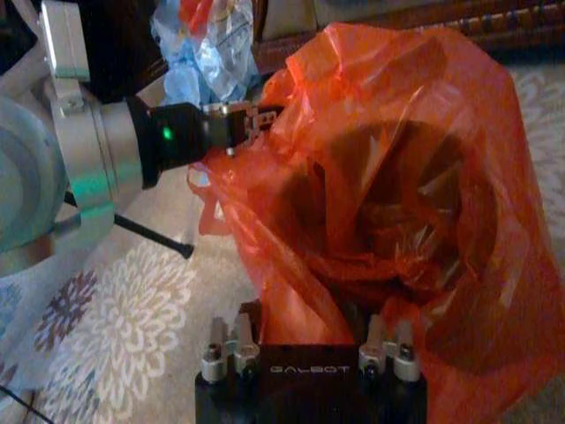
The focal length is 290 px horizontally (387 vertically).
Could you estimate how far the spot at [209, 86] is from the camera? Report lengths in mm. Digits only.
1057
Could you estimate how far the spot at [182, 180] is from the camera? Report lengths in mm. Digits only.
990
Could you estimate how far the spot at [214, 83] is from the camera? Report lengths in mm. Digits only.
1037
Could you estimate how far the spot at [43, 87] is from the camera? Report lengths in mm. Digits only.
1335
Could you estimate how far the spot at [537, 88] is from the camera? Report lengths in mm. Digits only.
616
Could you estimate how far the spot at [177, 60] is from the camera? Report lengths in mm. Digits only.
1129
Say the depth of the spot at [322, 40]. Report lengths in mm. Digits only.
305
If you measured straight from the spot at [43, 87] to the spot at [537, 88] with a ruler, what would you get? Report lengths in mm. Digits only.
1832
